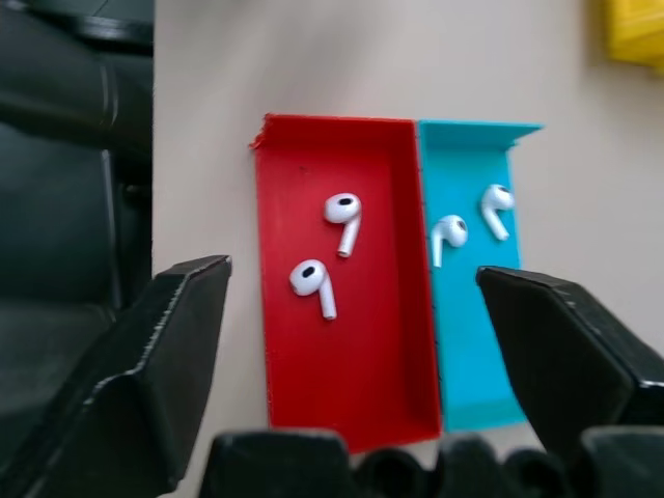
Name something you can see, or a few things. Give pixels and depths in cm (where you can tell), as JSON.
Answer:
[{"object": "blue tray", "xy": [472, 352]}, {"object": "red tray", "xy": [359, 383], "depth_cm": 20.6}]

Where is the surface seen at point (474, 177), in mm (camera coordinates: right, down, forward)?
(87, -41, 239)

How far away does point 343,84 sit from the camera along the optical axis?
226mm

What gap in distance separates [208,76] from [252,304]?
11.9 centimetres

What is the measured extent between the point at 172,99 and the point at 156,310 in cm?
17.1

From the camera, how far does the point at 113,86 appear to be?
41.8cm

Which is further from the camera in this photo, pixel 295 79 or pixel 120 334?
pixel 295 79

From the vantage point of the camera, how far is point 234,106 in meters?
0.211

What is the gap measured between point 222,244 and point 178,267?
0.119 metres

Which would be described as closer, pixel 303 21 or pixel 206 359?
pixel 206 359

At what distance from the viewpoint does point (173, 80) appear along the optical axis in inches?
8.09

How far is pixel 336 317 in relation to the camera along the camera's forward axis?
8.19 inches

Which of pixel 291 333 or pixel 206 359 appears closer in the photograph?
pixel 206 359

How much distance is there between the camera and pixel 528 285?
79 millimetres

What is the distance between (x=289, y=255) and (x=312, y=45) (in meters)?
0.118

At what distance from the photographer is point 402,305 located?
21.5 cm

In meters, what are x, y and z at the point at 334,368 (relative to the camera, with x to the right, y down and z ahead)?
(0.004, 0.060, 0.204)

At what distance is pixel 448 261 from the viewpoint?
9.01 inches
